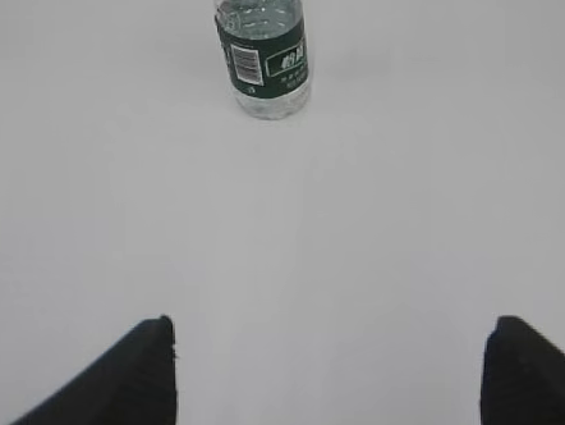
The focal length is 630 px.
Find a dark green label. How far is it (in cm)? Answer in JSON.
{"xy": [267, 67], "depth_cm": 43.2}
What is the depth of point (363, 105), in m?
0.490
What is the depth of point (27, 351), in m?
0.366
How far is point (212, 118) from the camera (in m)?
0.482
